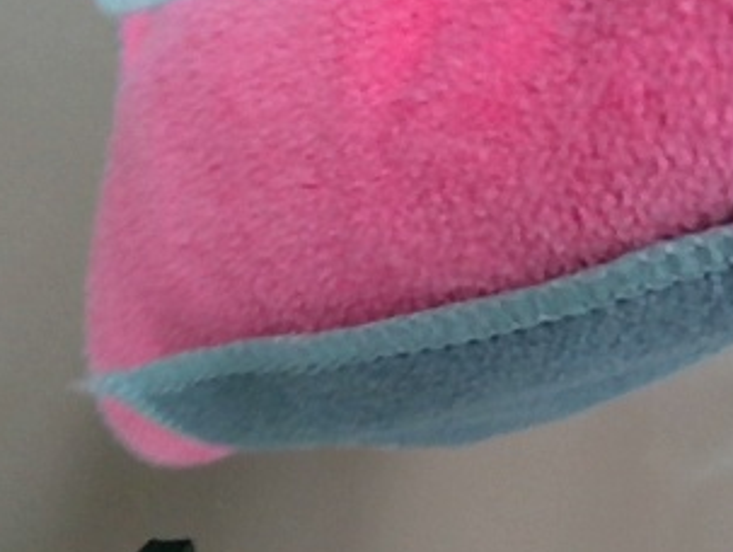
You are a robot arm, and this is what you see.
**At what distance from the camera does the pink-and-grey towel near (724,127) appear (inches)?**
4.1 inches

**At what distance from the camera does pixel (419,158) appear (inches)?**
4.9 inches

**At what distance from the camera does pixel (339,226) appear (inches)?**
5.3 inches

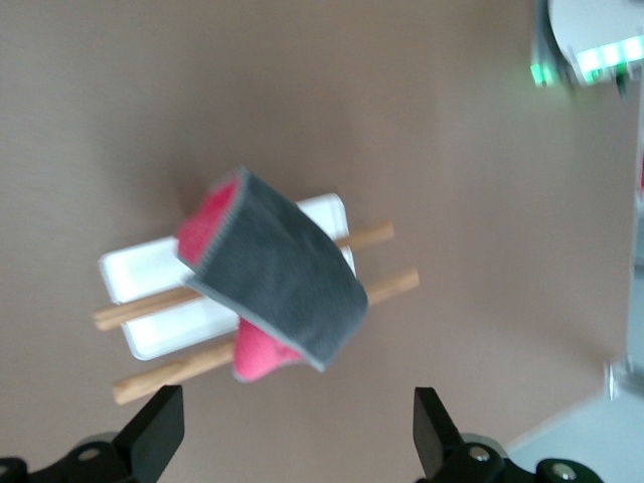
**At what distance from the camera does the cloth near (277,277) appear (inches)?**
9.5 inches

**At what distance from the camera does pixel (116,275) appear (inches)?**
13.6 inches

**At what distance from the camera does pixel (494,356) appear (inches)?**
22.9 inches

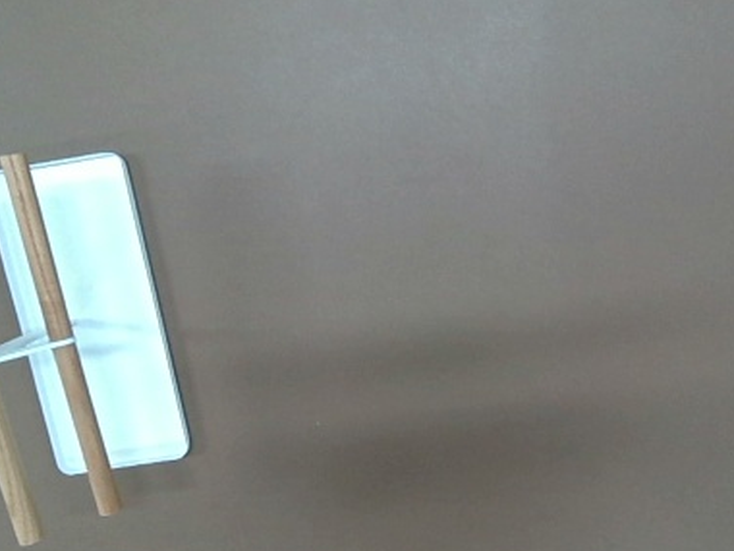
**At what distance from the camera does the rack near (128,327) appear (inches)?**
23.3 inches

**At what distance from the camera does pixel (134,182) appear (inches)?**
22.9 inches

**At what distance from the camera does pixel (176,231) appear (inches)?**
23.0 inches

